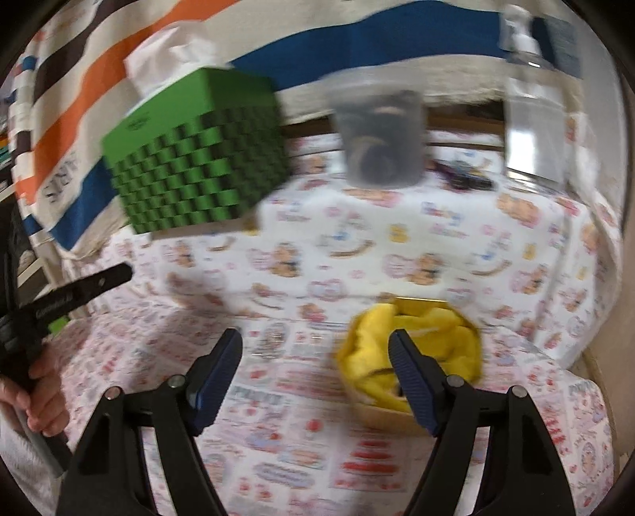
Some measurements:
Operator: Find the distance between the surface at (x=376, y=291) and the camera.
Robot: 23 cm from the camera.
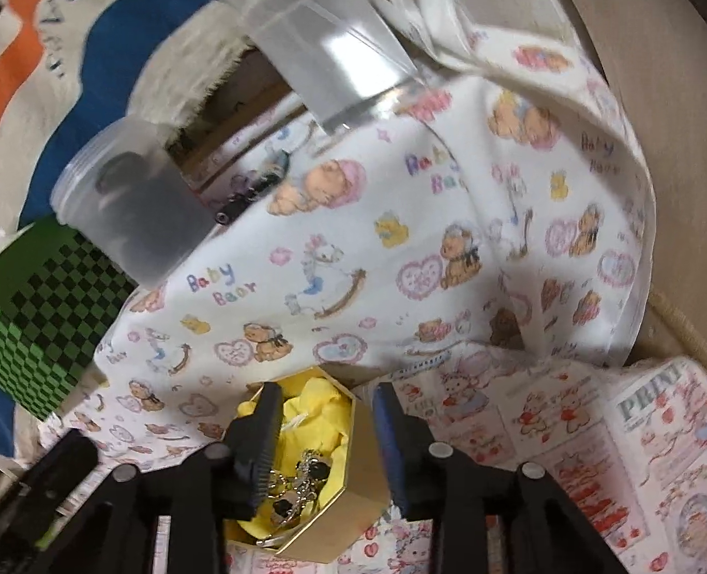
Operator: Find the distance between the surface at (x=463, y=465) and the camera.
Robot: 7 cm from the camera.
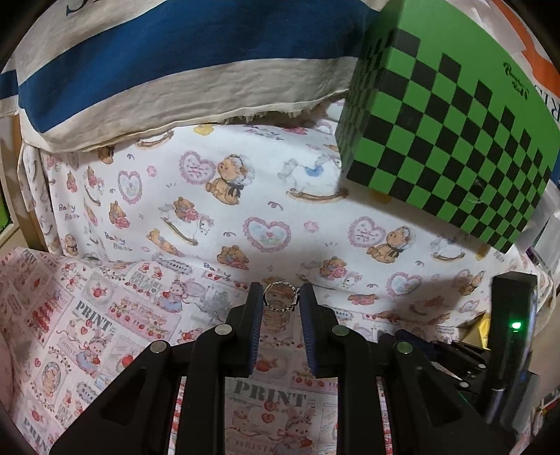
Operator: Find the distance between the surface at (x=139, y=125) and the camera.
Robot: 12 cm from the camera.
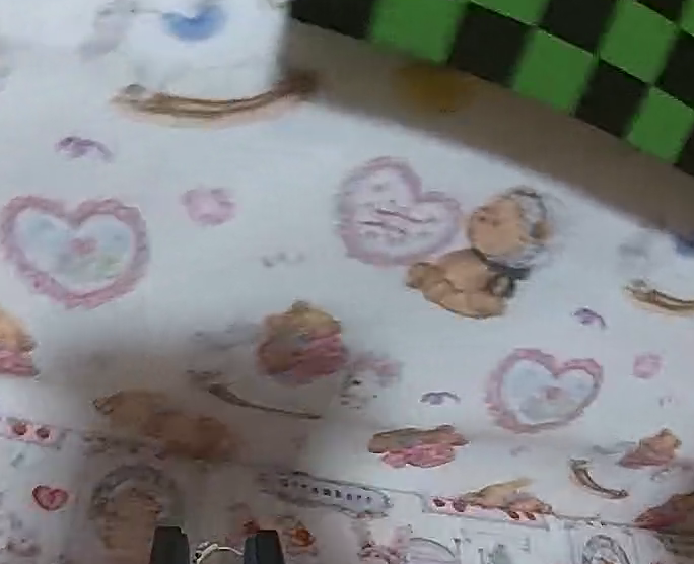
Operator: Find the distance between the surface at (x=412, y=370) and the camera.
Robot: 17 cm from the camera.
